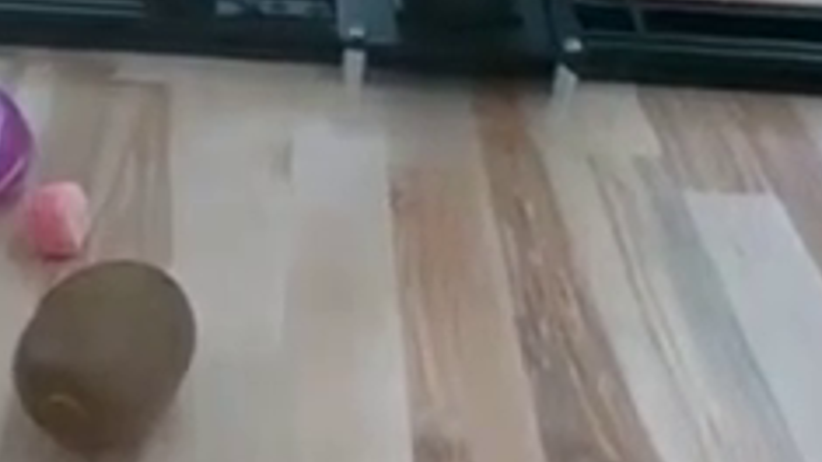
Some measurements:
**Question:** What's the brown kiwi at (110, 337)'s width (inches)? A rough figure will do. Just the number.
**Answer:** 2

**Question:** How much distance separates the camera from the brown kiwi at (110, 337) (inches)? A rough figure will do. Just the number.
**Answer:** 14

